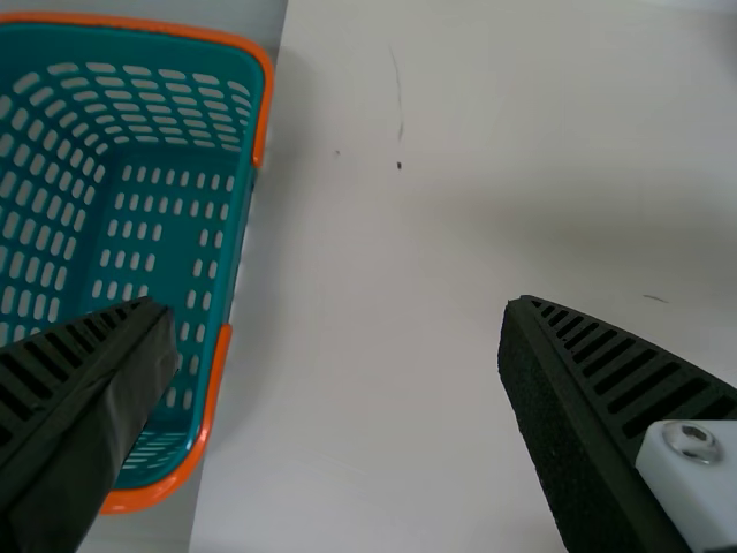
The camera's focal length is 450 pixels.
Prompt: Need depth of the surface at <133, 134> from the camera.
Response: roughly 52.3 cm

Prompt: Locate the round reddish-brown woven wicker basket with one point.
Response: round reddish-brown woven wicker basket not found

Prompt: What's the depth to the surface at <131, 327>?
Response: roughly 9.6 cm

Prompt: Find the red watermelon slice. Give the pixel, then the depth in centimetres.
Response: not in the image

Prompt: What distance separates the basket at <150, 230> from the camera?
Response: roughly 53.4 cm

